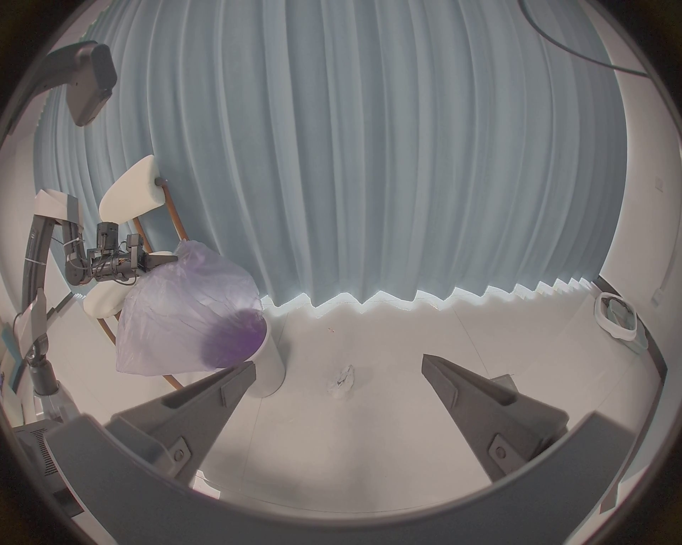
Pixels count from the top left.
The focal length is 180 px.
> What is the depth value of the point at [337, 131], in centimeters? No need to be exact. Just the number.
48
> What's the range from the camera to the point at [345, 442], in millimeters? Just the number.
397
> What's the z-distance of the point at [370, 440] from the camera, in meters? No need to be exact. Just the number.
0.40
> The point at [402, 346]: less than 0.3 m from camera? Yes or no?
no
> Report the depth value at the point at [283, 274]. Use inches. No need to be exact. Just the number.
32
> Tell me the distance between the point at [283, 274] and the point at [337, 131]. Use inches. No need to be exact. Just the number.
24
